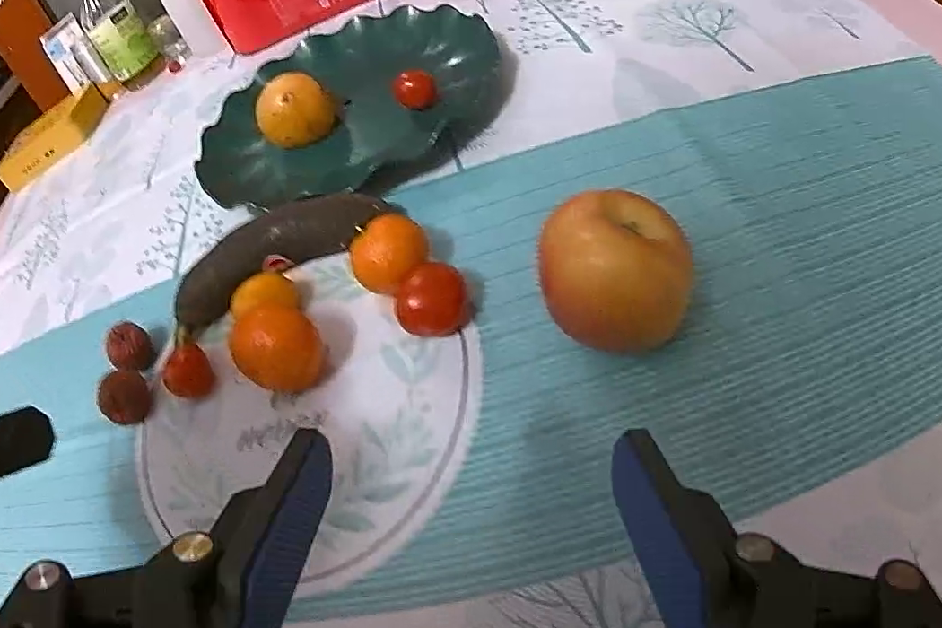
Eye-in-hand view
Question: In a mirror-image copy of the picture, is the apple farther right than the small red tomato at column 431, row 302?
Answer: no

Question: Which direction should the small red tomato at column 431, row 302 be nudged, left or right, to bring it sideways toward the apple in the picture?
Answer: right

